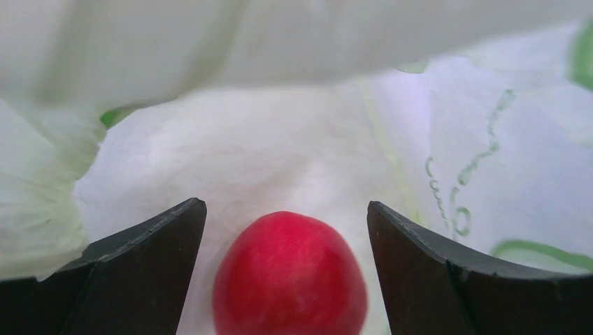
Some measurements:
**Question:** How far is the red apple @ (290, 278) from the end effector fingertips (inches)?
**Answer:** 1.3 in from the fingertips.

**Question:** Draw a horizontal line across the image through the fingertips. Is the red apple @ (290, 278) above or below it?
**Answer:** The red apple @ (290, 278) appears below the fingertips in the image.

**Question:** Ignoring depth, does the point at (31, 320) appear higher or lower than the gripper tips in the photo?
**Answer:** The point at (31, 320) is lower in the photo.

